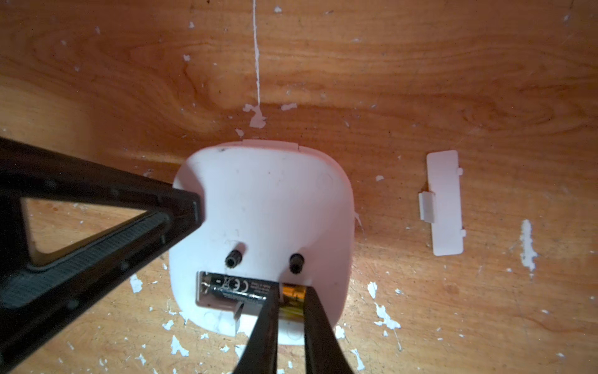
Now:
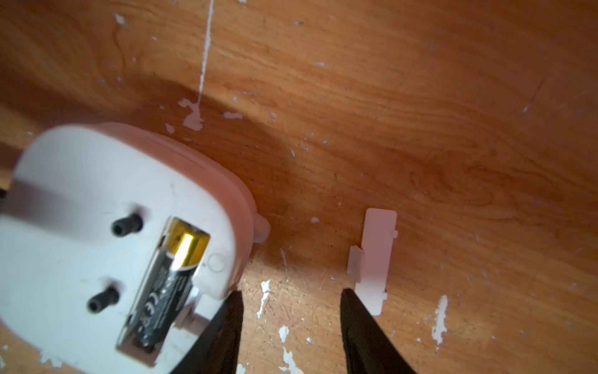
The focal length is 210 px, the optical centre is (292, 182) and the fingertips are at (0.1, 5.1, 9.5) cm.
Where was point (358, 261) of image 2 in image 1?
[429, 206]
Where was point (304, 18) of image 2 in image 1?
[333, 6]
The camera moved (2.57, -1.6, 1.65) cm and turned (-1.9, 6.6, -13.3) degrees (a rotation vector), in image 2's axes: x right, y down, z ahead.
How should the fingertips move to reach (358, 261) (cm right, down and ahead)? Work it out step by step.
Same point in image 1: (429, 206)
Lens distortion: small, but non-square pixels can throw off triangulation
Depth ≈ 11.9 cm
Right of the camera ≈ 3.7 cm
Down from the camera ≈ 4.2 cm
Offset = (right, down, depth) − fingertips = (3.7, 4.2, 11.9) − (0.1, 5.1, 9.5) = (3.6, -0.9, 2.4) cm
If I closed now, would that point be between the fingertips? no
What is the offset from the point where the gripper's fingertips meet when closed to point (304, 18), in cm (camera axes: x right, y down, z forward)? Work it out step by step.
Same point in image 1: (333, 6)
Lens distortion: small
With the camera's turn undone = (333, 6) rotated by (1.9, -6.6, 13.3) degrees = (349, 10)
Disparity in x = 349 − 304 = 45 px
Pixels from centre = 349 − 292 = 57 px
Depth = (focal length × move right − pixels from centre × move ahead) ÷ disparity = (210 × 2.57 − 57 × 1.65) ÷ 45 = (539.7 − 94.05) ÷ 45 = 445.65 ÷ 45 = 9.9 cm
Right of the camera ≈ 0.6 cm
Down from the camera ≈ -7.2 cm
Offset = (right, down, depth) − fingertips = (0.6, -7.2, 9.9) − (0.1, 5.1, 9.5) = (0.5, -12.3, 0.4) cm
If I closed now, would that point be between the fingertips? no
